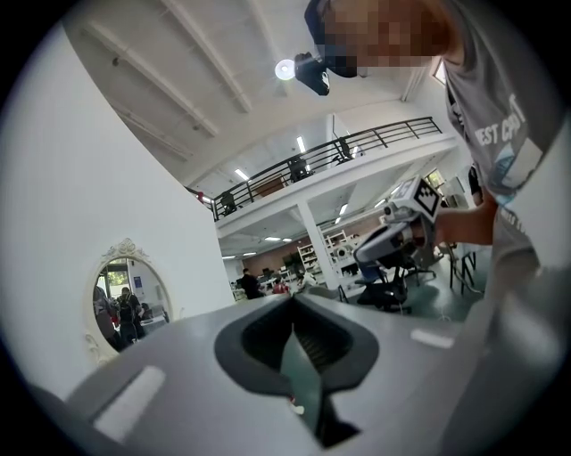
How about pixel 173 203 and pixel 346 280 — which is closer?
pixel 173 203

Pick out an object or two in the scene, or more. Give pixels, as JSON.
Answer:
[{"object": "mirror", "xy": [124, 289]}]

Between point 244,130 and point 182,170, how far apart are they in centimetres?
233.9

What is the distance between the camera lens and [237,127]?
3.11 m

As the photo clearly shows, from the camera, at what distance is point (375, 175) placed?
2781 millimetres

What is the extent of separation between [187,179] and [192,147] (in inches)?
39.37

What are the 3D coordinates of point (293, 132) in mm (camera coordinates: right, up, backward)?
(161, 3008, -3606)

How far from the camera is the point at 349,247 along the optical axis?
356.4 centimetres

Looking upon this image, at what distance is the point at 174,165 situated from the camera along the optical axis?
10.860 feet

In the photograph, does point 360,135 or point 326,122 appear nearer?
point 360,135

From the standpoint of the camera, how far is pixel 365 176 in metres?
2.69

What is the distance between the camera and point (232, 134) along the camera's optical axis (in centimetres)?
318.2

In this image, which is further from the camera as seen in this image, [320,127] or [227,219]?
[320,127]

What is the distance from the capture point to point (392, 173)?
2.86 m

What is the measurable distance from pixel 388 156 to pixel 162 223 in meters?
4.16

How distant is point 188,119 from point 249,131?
1740 millimetres

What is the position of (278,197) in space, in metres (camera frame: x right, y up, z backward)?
(-0.215, 0.719, -2.888)

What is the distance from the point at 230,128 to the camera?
3110 mm
